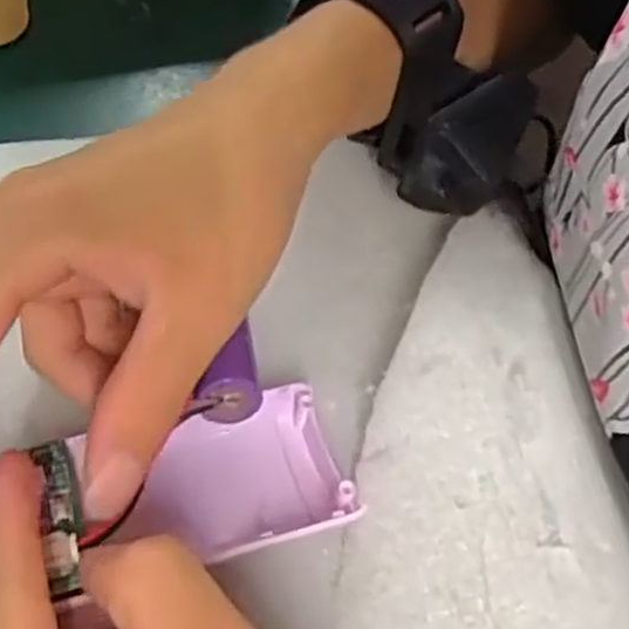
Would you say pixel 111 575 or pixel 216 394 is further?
pixel 216 394

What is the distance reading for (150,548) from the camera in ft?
0.625

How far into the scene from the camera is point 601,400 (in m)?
0.248

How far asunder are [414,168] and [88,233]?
0.406 ft

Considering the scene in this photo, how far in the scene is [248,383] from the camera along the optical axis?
0.232 m

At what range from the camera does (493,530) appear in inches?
9.64

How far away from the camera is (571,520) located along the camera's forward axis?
0.820ft

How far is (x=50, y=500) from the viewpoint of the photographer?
21.9 cm

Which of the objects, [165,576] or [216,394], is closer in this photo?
[165,576]

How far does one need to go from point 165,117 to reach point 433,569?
0.141 meters

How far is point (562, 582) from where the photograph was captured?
9.52 inches

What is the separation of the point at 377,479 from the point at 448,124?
11.1cm

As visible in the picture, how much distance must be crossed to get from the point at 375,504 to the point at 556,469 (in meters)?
0.052

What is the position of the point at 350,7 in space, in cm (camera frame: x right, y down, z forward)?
(1.2, -10.3, 26.9)

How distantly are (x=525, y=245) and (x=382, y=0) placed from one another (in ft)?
0.328

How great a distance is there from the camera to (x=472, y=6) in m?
0.306

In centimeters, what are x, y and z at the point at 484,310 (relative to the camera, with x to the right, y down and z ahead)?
(5.3, -0.3, 27.9)

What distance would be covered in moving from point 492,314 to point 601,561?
0.244 ft

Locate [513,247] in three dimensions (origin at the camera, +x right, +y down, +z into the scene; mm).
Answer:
(68, -25, 299)

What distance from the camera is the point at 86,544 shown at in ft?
0.694
